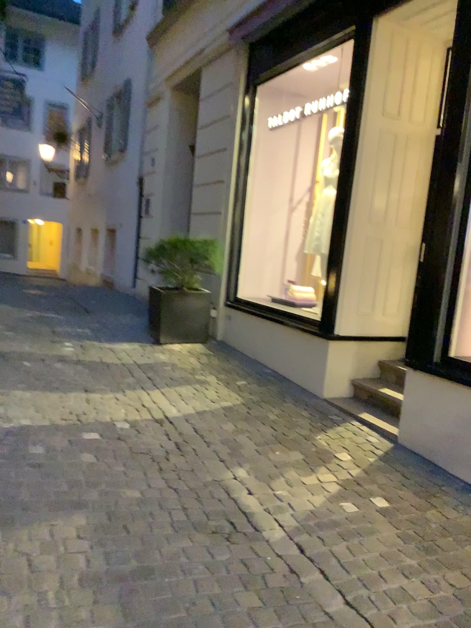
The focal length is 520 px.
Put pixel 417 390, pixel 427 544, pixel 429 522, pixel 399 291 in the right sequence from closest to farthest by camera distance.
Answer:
pixel 427 544, pixel 429 522, pixel 417 390, pixel 399 291

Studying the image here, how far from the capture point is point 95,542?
2115mm

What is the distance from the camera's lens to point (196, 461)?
3076 mm

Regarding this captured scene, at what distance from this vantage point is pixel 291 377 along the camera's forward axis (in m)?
4.71

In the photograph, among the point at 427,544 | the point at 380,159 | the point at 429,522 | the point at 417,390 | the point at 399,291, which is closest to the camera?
the point at 427,544

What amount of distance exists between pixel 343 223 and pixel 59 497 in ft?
9.95

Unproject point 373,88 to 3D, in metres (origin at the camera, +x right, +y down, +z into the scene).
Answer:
(1.14, -1.80, 4.28)

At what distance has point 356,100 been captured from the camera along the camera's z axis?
4.25 m

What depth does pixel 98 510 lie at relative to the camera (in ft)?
7.72

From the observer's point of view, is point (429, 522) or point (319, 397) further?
point (319, 397)

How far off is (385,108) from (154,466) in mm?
3405

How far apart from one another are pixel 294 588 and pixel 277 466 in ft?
3.47

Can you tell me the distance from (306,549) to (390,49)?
3871 millimetres

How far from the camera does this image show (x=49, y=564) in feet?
6.36

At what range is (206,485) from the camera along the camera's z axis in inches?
110

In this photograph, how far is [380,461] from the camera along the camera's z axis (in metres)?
3.28

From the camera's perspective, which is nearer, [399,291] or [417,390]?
[417,390]

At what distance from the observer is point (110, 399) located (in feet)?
12.6

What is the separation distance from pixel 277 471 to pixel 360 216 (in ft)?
7.64

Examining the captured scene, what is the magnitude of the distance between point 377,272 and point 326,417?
141 cm

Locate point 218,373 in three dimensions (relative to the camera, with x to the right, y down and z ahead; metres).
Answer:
(-0.16, 0.63, 4.98)

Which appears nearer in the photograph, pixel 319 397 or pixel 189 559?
pixel 189 559

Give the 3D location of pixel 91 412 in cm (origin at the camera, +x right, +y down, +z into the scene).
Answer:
(-98, 72, 354)
